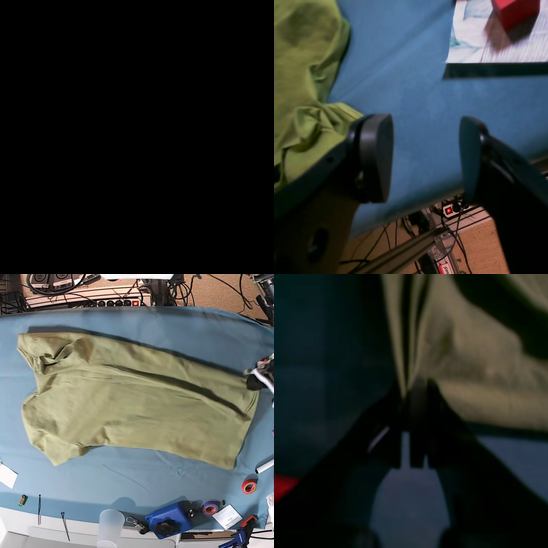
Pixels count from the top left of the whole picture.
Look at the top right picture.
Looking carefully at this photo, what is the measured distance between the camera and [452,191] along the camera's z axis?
202 mm

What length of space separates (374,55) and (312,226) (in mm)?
243

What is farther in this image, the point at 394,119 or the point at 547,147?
the point at 394,119

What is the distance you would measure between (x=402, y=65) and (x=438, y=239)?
2.713ft

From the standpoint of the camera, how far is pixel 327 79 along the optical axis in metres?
0.303

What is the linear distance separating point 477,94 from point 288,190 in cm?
17.4

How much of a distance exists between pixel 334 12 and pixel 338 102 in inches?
5.30

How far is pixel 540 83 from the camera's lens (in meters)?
0.171

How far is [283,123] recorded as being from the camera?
0.339 metres

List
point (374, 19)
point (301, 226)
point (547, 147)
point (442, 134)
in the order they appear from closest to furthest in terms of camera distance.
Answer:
point (301, 226) < point (547, 147) < point (442, 134) < point (374, 19)

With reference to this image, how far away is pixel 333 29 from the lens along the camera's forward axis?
30.8 centimetres

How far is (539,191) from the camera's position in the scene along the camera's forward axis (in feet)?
0.195

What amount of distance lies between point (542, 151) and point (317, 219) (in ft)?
0.560

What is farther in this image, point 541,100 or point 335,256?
point 541,100

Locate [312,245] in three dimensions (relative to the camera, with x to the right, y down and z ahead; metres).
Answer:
(-0.030, 0.033, 0.065)

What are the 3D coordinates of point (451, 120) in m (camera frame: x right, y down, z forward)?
(0.041, -0.016, 0.204)

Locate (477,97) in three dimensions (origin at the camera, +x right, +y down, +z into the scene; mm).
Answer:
(64, -37, 195)

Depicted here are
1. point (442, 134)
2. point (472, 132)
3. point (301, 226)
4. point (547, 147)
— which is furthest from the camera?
point (442, 134)

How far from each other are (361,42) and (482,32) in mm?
162

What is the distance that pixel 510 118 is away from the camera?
0.583ft

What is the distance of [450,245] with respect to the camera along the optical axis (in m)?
0.876

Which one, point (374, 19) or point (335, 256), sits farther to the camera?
point (374, 19)

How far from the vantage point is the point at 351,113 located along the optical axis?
25.9 cm
